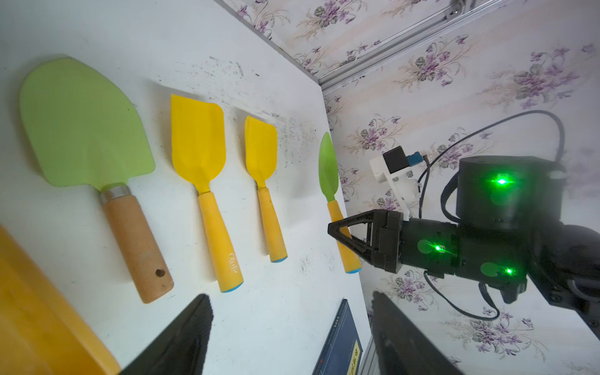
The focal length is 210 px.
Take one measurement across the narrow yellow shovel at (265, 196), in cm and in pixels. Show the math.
Real size ~ 19.9 cm
Edges: (259, 120), (271, 261)
Size in pixels = sqrt((271 - 259)**2 + (261 - 120)**2) = 142 px
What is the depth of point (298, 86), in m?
0.527
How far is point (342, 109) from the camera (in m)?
0.715
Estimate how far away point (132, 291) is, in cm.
17.6
